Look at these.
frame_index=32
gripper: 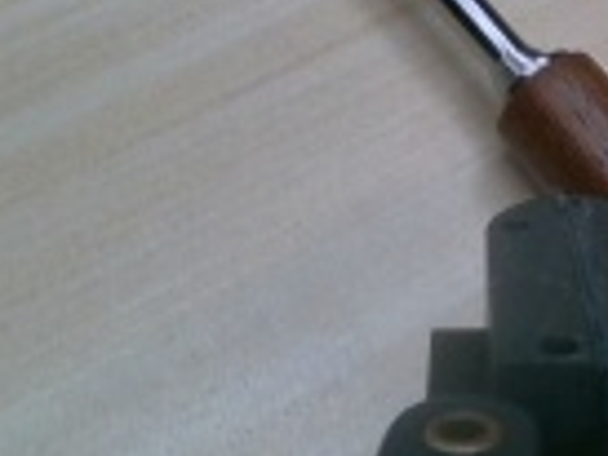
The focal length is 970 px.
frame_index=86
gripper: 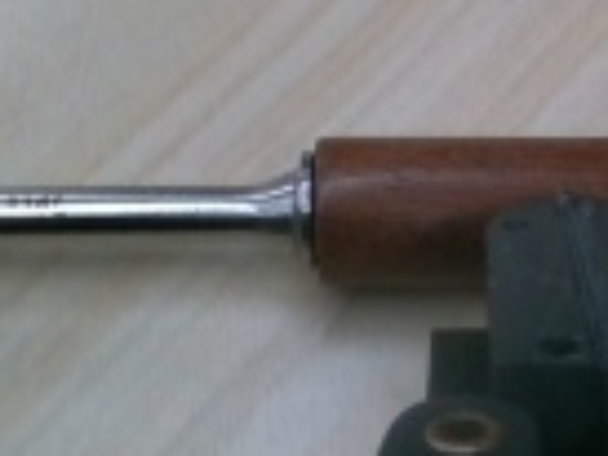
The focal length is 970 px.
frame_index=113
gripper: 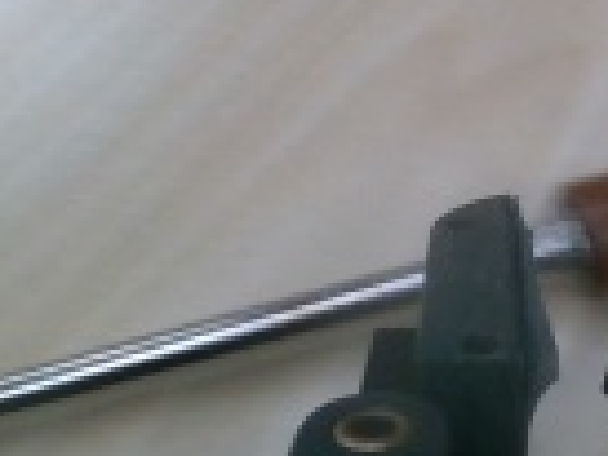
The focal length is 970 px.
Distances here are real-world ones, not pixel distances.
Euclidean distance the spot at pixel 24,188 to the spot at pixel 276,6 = 5 centimetres
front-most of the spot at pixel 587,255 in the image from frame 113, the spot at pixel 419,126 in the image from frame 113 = The spot at pixel 587,255 in the image from frame 113
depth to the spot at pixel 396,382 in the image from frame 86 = 11 centimetres
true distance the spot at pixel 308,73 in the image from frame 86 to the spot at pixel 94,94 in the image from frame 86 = 3 centimetres
